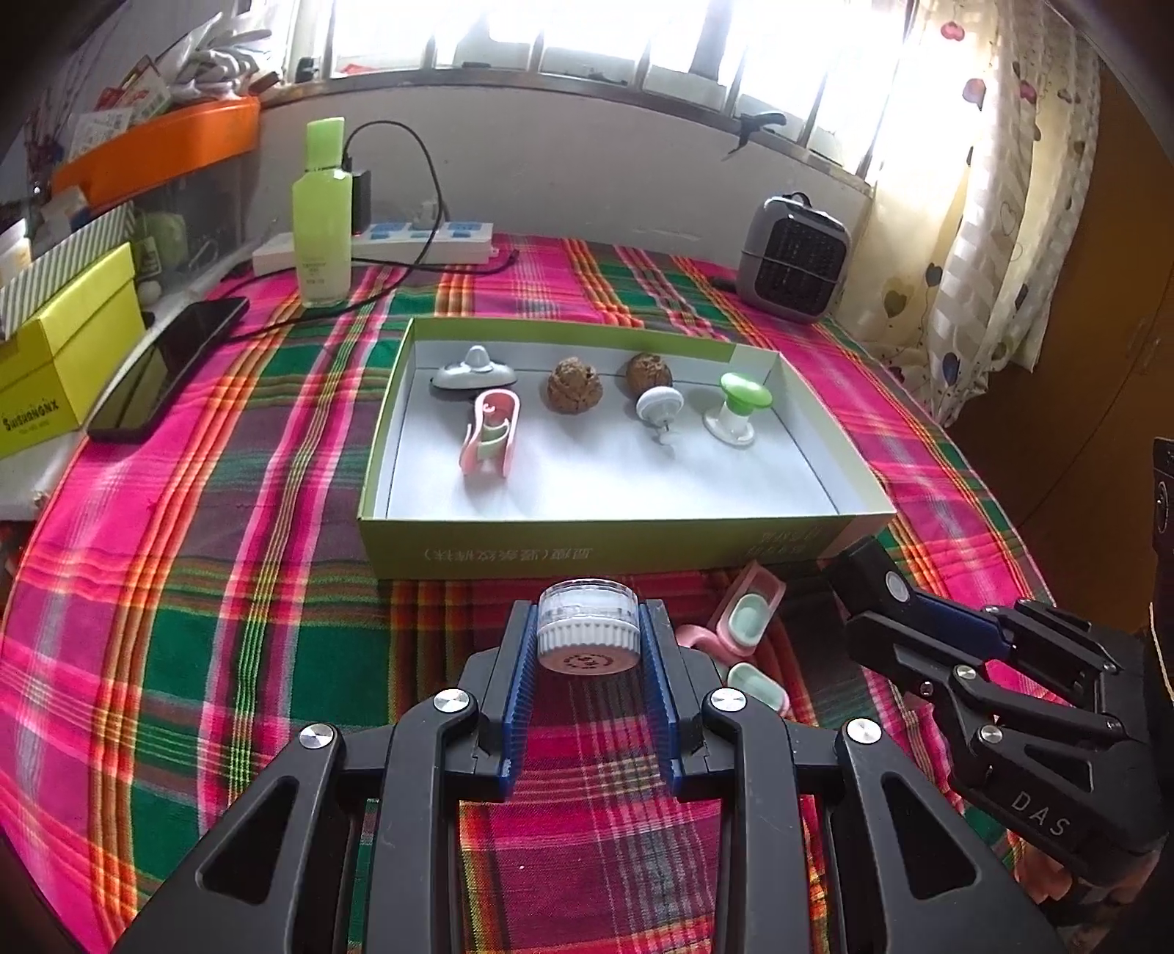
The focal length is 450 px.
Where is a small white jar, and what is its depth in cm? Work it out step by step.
Pixel: (588, 635)
Edges: (537, 627), (640, 627)
Apparent size = 640 - 537 = 103 px
Real size: about 2.5 cm
Depth = focal length * real size / apparent size = 450 * 2.5 / 103 = 10.9 cm
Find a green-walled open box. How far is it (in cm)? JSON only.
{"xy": [624, 547], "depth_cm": 16.4}
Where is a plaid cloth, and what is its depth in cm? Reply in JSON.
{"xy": [221, 588], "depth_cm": 13.7}
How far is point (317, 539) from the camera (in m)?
0.163
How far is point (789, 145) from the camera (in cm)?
47.6
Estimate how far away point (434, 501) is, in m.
0.186
